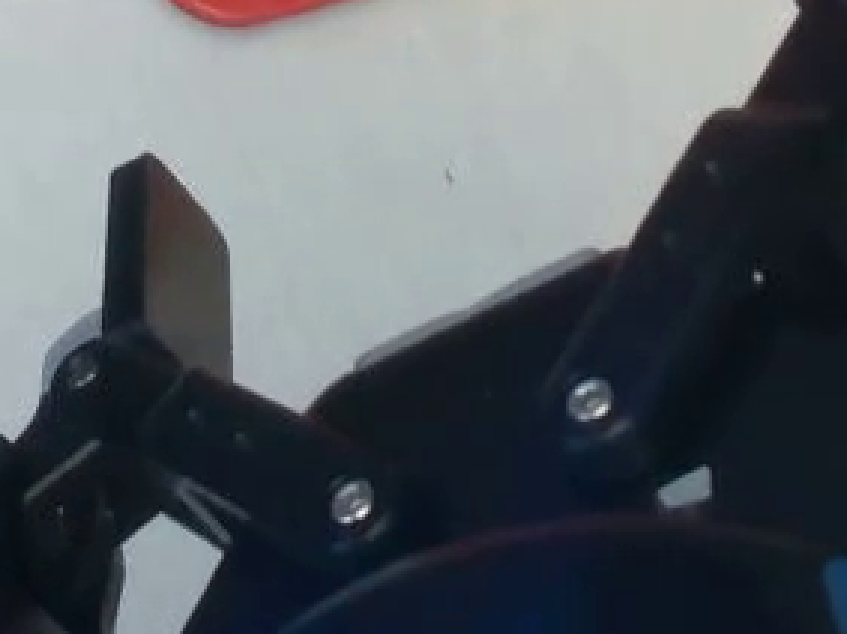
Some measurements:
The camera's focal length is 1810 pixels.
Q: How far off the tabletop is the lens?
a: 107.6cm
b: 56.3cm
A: b: 56.3cm
